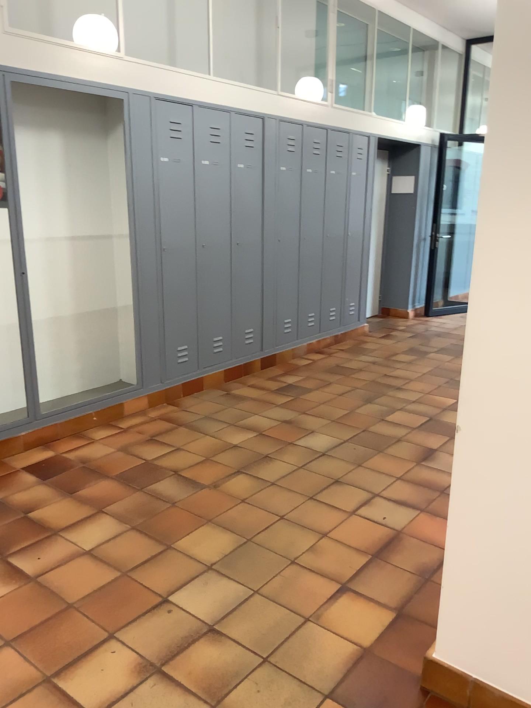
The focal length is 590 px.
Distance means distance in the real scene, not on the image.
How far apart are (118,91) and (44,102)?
1.56ft

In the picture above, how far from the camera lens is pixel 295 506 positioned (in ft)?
9.74

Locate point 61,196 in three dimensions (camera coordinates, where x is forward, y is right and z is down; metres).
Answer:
(3.97, -1.37, -1.01)

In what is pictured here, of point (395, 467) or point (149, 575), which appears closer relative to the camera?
point (149, 575)

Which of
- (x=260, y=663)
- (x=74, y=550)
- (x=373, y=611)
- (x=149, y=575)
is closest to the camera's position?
(x=260, y=663)

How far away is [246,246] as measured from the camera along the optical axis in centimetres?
500

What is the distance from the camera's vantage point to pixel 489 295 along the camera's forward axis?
152 centimetres

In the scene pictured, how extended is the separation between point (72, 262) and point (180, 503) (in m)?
2.03

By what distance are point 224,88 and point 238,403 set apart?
2.37 m

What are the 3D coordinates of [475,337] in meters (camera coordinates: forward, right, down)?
(1.57, 0.57, -0.02)

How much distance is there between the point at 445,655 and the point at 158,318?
3.03m

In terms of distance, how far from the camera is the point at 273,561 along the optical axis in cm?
251

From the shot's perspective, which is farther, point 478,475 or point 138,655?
point 138,655

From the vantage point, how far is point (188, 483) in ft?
10.4

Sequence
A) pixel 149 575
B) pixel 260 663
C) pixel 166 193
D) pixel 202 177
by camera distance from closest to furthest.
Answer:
1. pixel 260 663
2. pixel 149 575
3. pixel 166 193
4. pixel 202 177

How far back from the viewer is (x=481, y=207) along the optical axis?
1513 millimetres

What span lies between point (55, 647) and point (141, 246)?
2700 mm

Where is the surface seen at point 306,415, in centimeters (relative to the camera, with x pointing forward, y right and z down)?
(422, 31, 49)

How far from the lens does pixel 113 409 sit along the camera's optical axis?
4168 millimetres

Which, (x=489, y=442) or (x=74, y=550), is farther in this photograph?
(x=74, y=550)

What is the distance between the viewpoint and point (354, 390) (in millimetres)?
4762

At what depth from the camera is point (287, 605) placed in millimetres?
2230

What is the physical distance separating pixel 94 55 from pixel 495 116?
3034 mm
